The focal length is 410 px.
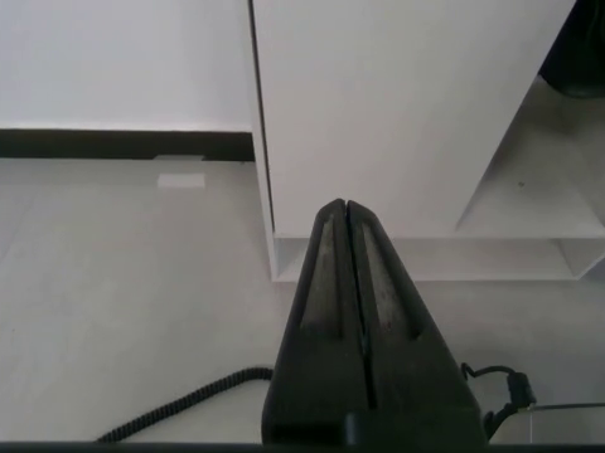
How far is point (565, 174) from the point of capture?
0.511m

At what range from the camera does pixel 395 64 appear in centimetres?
29.3

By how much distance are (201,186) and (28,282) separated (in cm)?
25.7

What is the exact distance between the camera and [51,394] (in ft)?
1.496

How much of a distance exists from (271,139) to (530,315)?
0.420 metres

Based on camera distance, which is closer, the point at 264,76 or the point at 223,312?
the point at 264,76

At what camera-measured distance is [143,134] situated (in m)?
0.618

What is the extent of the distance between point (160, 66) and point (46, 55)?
0.456 ft

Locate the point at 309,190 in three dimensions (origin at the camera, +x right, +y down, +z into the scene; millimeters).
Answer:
(7, -35, 399)

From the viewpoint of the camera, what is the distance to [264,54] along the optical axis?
283 mm

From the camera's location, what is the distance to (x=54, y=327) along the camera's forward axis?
499 millimetres

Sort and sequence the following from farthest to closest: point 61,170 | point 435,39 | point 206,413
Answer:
point 61,170 > point 206,413 > point 435,39

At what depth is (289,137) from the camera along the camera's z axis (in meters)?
0.344

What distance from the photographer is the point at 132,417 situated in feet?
1.458

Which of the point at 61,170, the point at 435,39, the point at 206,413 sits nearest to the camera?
the point at 435,39

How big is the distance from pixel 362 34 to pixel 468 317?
394 mm

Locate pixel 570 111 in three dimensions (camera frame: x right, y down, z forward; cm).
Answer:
(36.6, -15.7, 54.8)

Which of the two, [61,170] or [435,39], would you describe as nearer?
[435,39]

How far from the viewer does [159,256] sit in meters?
0.560

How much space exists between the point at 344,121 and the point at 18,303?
464 millimetres

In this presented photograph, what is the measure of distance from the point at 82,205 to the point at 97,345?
218 millimetres

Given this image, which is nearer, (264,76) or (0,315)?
(264,76)

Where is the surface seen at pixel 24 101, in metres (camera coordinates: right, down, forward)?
(-0.382, -0.173, 0.574)
